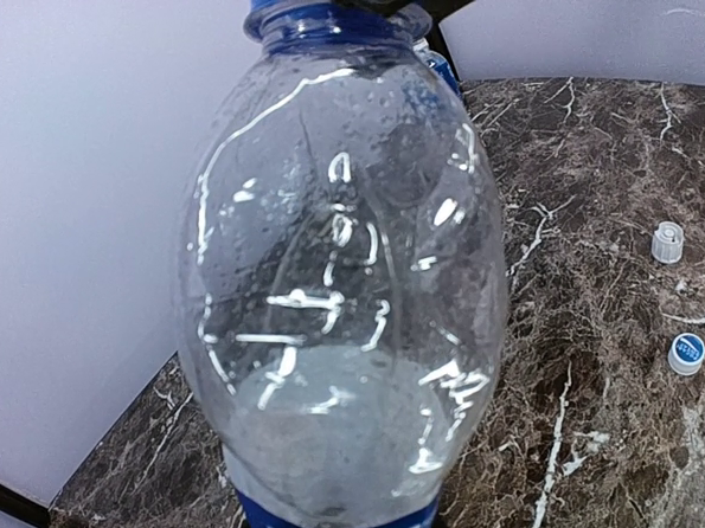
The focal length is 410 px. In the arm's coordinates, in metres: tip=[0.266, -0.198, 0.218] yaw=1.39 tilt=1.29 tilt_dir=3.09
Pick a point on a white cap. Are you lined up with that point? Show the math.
White cap: pixel (668, 236)
Going straight down, the gripper lands: below the image
Offset right in the image: about 0.248 m
Offset up in the image: about 0.205 m
Image right, in the arm's axes = (cos(yaw), sin(yaw)) = (cos(1.39), sin(1.39)) = (0.180, 0.984)
Image up, in the arm's axes = (-sin(yaw), cos(yaw)) = (-0.984, 0.180)
Move = offset right * image right + offset up * image up = 0.248 * (0.180, 0.984) + 0.205 * (-0.984, 0.180) = (-0.157, 0.281) m
Goal = tip + move = (0.266, -0.198) + (-0.157, 0.281) = (0.109, 0.083) m
Distance to move = sqrt((-0.157)^2 + 0.281^2) = 0.322 m
Lined up (within 0.02 m)? 0.322 >= 0.02, so no
